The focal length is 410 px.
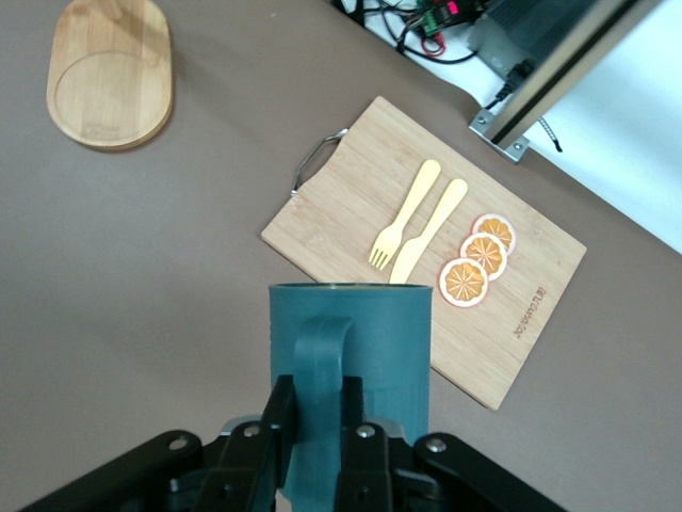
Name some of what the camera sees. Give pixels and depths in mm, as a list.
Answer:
- cup (373, 332): 162 mm

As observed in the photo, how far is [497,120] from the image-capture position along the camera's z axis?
0.510 metres

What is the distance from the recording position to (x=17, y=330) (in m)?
0.420

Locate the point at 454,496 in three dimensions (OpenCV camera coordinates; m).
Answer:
(0.027, 0.058, 0.100)

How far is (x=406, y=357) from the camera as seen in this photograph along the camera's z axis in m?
0.168

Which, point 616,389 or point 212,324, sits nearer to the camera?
point 212,324

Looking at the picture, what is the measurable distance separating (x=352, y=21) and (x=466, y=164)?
0.845 ft

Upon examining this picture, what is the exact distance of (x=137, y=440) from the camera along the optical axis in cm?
41.2

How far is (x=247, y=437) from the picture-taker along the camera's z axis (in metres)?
0.115

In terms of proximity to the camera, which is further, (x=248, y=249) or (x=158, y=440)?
(x=248, y=249)

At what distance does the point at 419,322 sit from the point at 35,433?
427 mm

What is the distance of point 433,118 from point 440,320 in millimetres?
266

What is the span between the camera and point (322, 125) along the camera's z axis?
523mm

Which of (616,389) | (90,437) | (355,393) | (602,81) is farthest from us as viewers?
(602,81)

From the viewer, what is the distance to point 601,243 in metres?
0.540

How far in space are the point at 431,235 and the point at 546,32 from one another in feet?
1.076

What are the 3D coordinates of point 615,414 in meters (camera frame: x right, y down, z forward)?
(0.324, 0.184, 0.490)

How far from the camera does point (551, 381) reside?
0.487 meters
